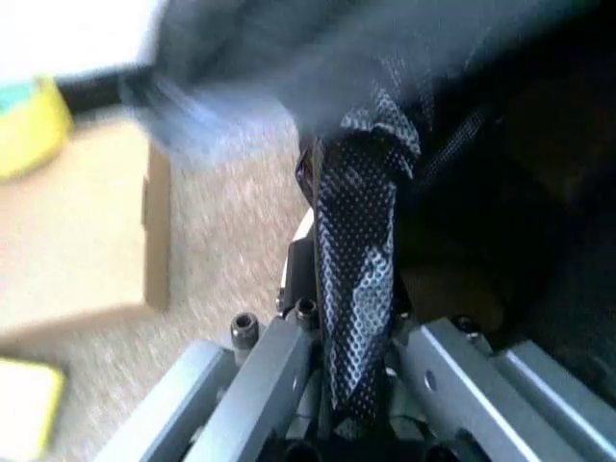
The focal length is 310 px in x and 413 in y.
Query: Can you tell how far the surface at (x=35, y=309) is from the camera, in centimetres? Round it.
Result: 33 centimetres
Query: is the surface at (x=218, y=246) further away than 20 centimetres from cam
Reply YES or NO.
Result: YES
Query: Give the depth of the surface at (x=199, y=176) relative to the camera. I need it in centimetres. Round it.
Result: 43 centimetres
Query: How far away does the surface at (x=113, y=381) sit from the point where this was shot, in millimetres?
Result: 353 millimetres
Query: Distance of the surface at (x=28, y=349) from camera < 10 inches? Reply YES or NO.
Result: NO
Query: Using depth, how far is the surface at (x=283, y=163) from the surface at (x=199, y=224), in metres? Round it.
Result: 0.13 metres
